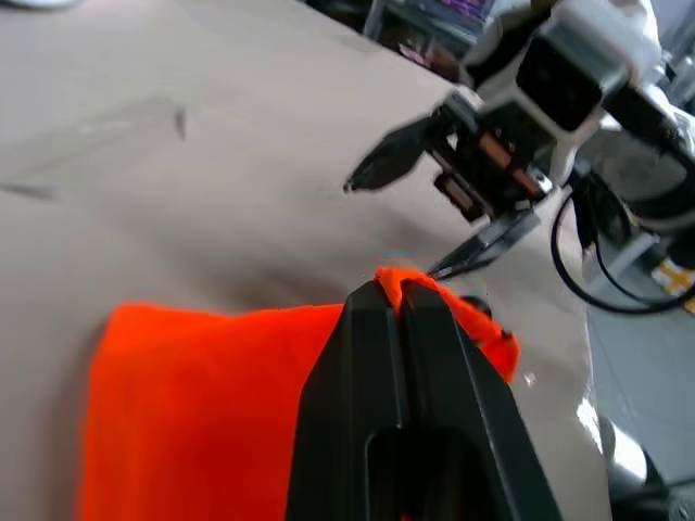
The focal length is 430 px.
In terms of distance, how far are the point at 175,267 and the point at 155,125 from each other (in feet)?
0.484

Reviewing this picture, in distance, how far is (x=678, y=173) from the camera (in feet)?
0.863

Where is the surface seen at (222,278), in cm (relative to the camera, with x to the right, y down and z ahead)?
(-6.9, 0.7, 23.5)

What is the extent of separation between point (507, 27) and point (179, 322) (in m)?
1.071

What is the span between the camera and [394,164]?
9.45 inches

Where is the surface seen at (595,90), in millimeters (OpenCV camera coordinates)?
(96, -68, 165)

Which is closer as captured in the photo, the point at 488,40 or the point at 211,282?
the point at 211,282

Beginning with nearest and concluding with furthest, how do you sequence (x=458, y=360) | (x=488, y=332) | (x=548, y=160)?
(x=458, y=360)
(x=488, y=332)
(x=548, y=160)

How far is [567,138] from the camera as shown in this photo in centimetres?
20.1

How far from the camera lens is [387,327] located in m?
0.074

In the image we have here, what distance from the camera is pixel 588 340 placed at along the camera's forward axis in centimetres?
33.3

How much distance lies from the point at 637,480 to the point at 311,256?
27.1 centimetres

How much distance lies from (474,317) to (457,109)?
0.154 metres

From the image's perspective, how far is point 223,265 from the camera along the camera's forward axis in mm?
242

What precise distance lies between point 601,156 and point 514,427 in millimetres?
266

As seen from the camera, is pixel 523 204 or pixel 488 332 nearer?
pixel 488 332

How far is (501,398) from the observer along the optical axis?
0.064 meters

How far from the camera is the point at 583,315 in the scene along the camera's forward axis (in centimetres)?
35.4

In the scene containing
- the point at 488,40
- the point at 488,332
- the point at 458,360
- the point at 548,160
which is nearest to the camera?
the point at 458,360

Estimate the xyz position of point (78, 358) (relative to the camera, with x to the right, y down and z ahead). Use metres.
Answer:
(-0.114, 0.040, 0.181)

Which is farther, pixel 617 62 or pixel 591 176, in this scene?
pixel 591 176

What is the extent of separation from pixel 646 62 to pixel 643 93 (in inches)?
0.50

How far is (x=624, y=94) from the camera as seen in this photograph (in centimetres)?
16.8
